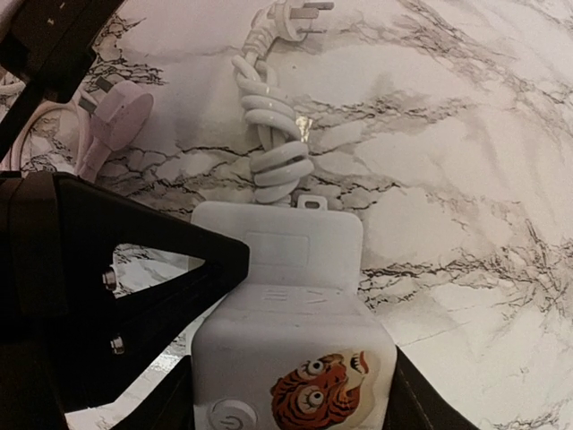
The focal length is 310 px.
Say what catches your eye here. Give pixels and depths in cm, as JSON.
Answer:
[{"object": "pink plug", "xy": [116, 121], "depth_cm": 13.2}, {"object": "strip", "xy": [282, 242], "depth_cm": 13.3}, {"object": "tiger sticker", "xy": [319, 392], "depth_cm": 6.6}]

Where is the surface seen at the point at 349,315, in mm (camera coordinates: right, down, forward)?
(20, 29, 83)

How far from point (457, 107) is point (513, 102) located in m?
0.06

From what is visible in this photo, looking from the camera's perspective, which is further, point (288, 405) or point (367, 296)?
point (367, 296)

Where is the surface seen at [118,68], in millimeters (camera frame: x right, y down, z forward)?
(-104, -94, 167)

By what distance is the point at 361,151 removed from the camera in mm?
166

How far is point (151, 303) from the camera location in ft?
0.32

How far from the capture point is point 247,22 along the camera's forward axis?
169 millimetres

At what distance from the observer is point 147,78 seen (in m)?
0.17

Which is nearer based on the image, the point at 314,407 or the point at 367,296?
the point at 314,407

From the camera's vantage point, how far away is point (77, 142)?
165mm

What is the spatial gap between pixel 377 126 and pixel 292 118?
0.186 ft

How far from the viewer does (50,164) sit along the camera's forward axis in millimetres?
165

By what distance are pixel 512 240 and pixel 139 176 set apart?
0.786 ft

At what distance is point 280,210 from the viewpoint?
135 mm

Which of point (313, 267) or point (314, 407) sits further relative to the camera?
point (313, 267)

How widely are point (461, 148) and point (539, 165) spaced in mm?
76

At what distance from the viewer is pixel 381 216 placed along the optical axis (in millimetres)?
165
